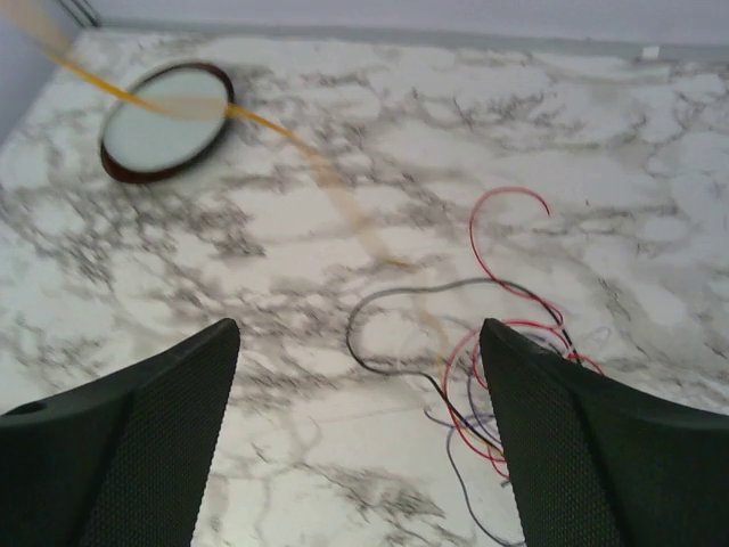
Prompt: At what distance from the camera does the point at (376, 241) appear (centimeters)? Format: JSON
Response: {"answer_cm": 46.5}

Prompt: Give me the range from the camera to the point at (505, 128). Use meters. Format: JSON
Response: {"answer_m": 0.478}

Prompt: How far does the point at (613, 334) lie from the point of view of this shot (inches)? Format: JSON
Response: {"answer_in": 14.7}

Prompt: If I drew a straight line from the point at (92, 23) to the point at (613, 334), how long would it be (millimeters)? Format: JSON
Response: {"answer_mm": 954}

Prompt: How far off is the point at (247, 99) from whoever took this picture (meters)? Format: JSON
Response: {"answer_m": 0.599}

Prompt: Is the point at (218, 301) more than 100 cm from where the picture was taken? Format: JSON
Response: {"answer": false}

